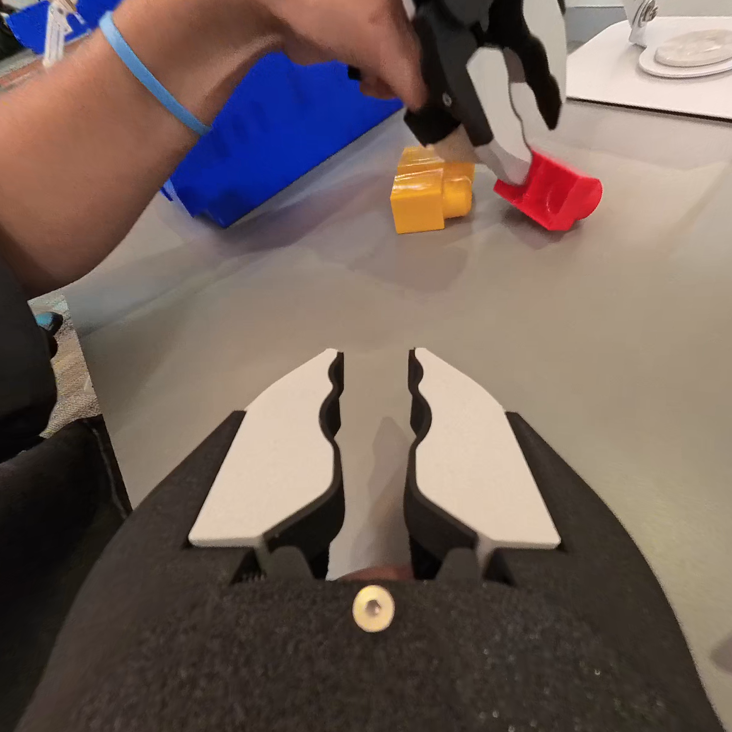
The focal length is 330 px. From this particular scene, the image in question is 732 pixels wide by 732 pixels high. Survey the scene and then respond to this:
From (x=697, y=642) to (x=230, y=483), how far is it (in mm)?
165

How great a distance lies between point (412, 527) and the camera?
0.246 feet

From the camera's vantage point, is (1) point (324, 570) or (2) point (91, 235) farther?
(2) point (91, 235)

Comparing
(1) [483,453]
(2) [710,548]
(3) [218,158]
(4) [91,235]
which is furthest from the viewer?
(3) [218,158]

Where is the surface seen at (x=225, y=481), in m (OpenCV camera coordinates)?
(-0.031, 0.025, 0.073)

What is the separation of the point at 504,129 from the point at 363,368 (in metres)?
0.17

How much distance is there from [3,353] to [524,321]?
32.9 centimetres

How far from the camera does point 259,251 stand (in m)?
0.32

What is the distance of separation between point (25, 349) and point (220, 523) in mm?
267

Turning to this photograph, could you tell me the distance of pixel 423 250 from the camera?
0.849 ft

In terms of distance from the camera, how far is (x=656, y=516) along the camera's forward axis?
0.429 ft

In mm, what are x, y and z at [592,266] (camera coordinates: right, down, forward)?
(144, -63, 209)

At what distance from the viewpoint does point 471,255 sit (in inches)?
9.54

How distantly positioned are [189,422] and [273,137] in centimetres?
27.9

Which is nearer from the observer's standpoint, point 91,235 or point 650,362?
point 650,362

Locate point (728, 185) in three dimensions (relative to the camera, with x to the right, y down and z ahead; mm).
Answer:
(238, -118, 215)

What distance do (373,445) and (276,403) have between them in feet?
0.31

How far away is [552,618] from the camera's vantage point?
0.05 meters

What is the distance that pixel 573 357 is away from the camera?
17.9 cm

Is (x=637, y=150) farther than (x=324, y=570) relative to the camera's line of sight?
Yes

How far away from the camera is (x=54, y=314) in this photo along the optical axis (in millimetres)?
1752

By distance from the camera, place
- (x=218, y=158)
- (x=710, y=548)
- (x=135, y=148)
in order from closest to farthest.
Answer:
(x=710, y=548), (x=135, y=148), (x=218, y=158)

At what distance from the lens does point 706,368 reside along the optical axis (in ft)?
0.52
